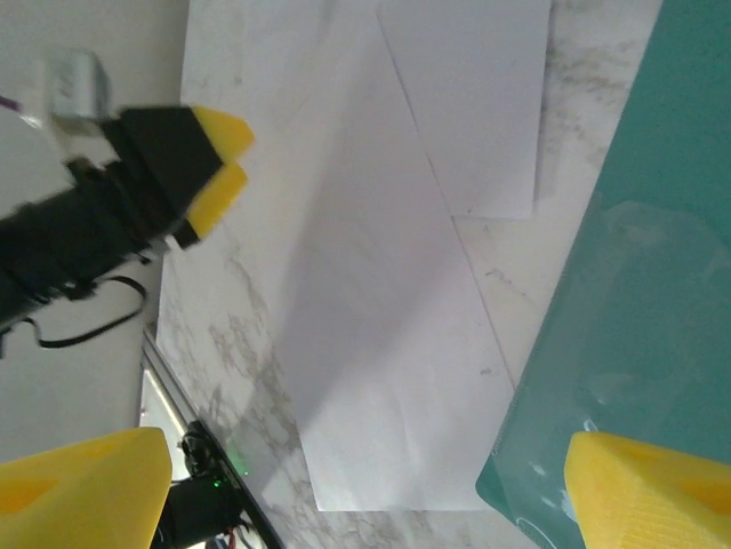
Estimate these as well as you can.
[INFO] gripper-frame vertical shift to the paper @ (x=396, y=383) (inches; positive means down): 4.2
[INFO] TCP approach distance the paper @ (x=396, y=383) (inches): 6.4
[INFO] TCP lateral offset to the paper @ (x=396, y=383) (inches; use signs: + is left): -0.7
